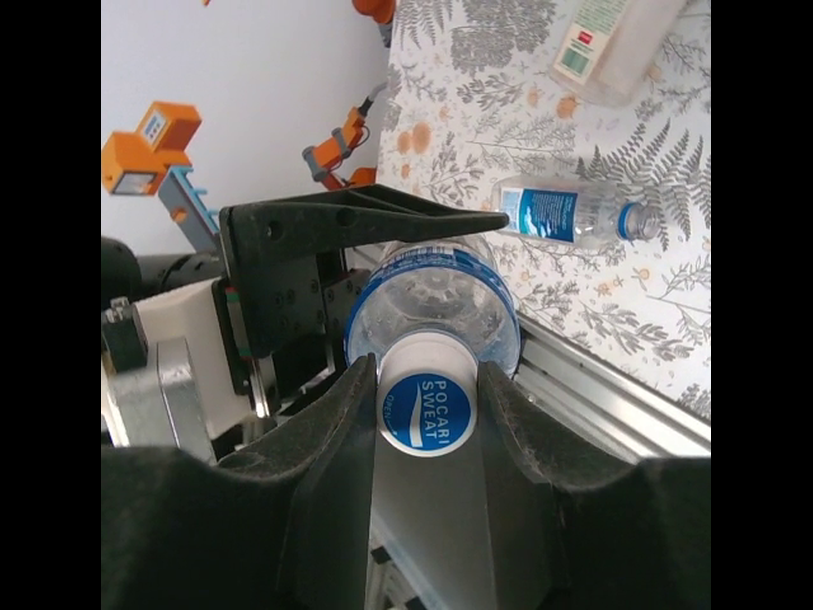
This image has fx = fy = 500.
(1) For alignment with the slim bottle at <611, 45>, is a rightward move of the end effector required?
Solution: Yes.
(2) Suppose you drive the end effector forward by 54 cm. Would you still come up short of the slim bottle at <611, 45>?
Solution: No.
